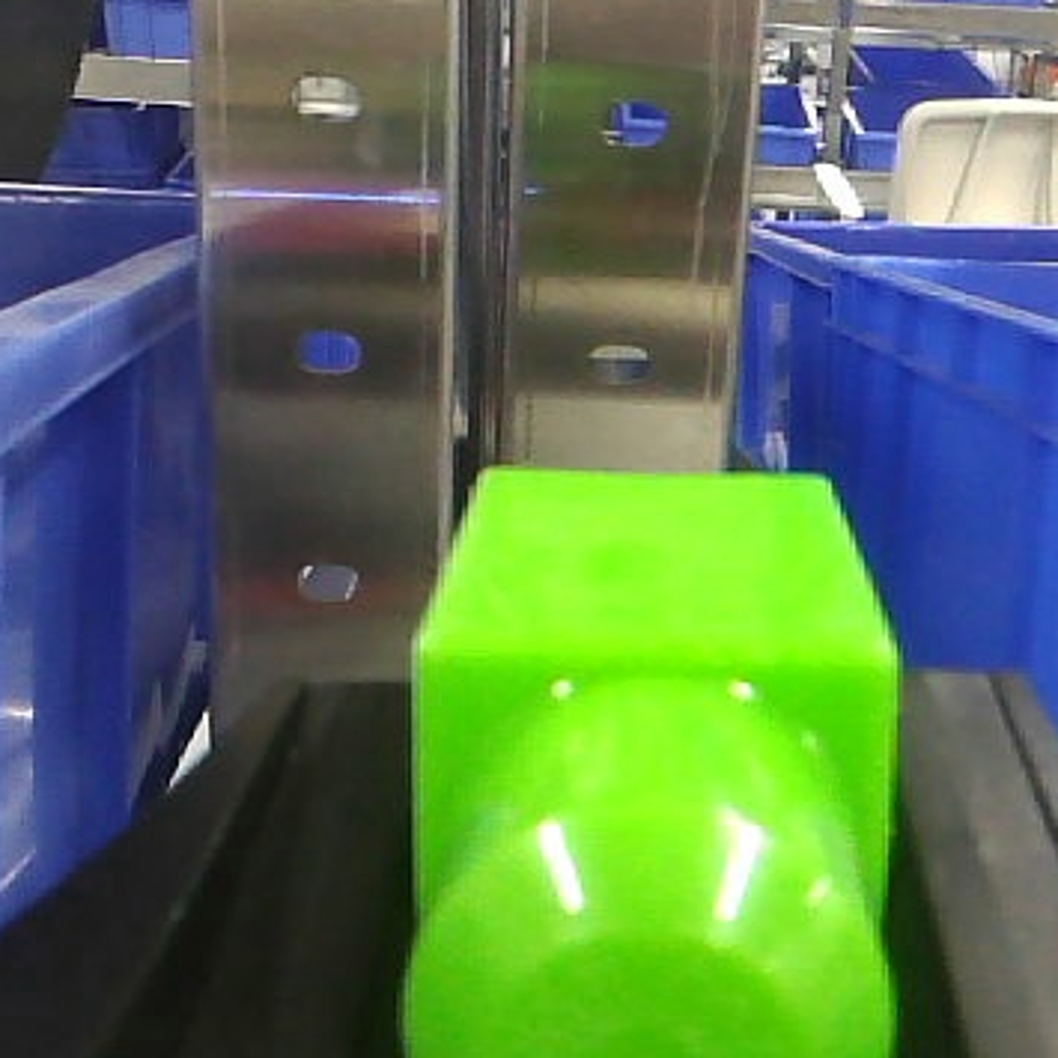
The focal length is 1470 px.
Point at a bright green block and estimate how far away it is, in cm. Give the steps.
Location: (660, 675)
Edges: (417, 802), (888, 806)
Apparent size = sqrt((888 - 417)^2 + (806 - 802)^2) = 471 px
Real size ≈ 2.9 cm
Depth = focal length * real size / apparent size = 1470 * 2.9 / 471 = 9.1 cm
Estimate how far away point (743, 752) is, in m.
0.085
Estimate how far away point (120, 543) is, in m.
0.323
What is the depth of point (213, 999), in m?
0.080
